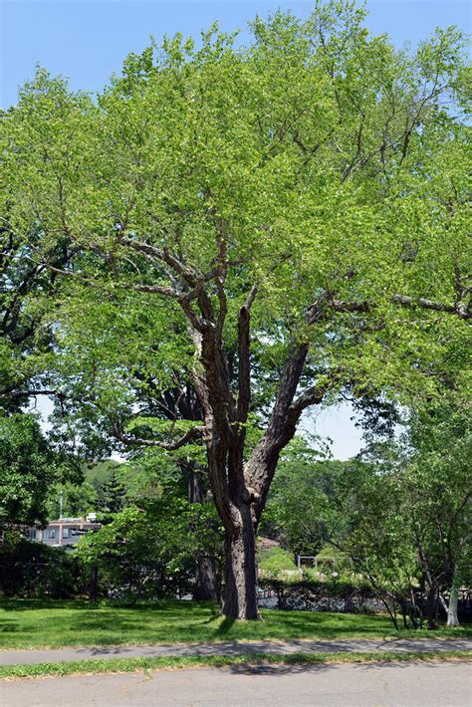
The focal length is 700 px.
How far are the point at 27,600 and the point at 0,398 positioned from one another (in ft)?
24.3

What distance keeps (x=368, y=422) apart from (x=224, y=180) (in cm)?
1751

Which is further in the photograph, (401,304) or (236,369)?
(236,369)

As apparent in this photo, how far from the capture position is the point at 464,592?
25297 mm

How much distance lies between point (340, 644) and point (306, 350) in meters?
6.96

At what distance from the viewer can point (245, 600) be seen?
1606 cm

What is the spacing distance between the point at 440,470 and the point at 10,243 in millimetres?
17888

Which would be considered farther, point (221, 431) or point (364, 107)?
point (364, 107)

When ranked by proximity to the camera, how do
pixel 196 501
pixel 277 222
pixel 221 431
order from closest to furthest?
1. pixel 277 222
2. pixel 221 431
3. pixel 196 501

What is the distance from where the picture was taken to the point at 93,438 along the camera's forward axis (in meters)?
25.6

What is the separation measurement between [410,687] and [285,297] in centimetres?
748

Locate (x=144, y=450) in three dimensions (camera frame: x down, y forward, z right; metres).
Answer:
(3.06, 22.12, -2.87)

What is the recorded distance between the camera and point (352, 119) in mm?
18547

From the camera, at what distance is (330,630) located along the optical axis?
15.5 meters

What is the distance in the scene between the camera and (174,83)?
15.6m

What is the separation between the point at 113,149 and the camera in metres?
14.9

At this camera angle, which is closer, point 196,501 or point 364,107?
point 364,107

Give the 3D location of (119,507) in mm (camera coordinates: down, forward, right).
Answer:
(6379, 29125, -4810)

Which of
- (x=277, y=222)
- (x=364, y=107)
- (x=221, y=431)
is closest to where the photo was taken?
(x=277, y=222)

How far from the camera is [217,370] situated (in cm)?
1513

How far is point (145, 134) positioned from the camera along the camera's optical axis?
46.8ft

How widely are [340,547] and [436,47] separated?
13.6m

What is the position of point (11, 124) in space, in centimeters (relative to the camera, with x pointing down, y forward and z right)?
(-560, 1720, -550)
